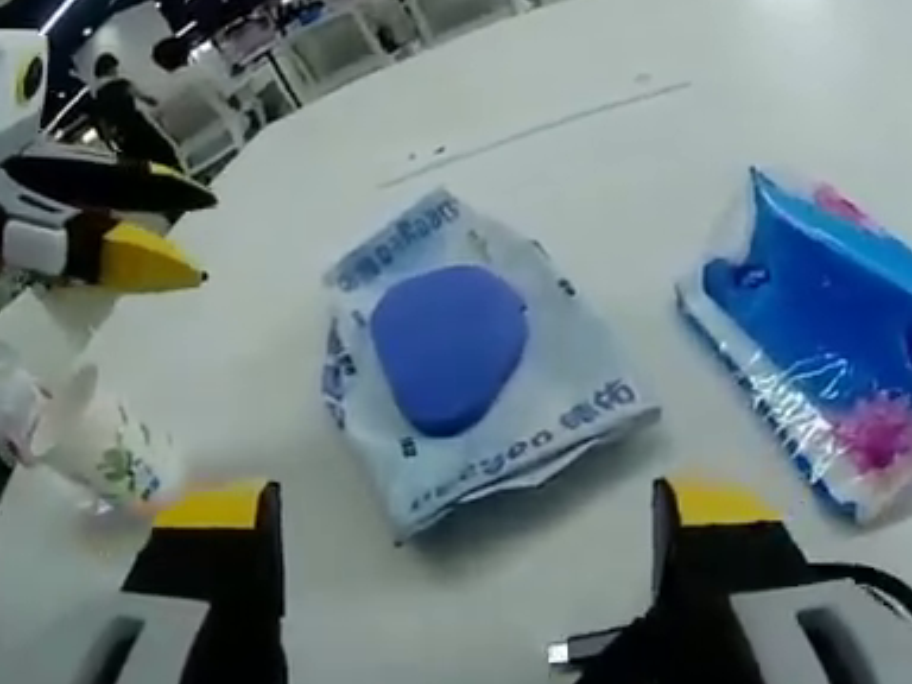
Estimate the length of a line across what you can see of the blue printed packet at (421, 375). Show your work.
True span: about 12.8 cm
Opposite edges: (338, 424), (574, 287)
Apparent span = sqrt((574 - 338)^2 + (424 - 287)^2) = 273 px
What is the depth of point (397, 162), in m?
0.489
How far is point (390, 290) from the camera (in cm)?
28.8
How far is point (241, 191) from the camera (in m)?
0.696
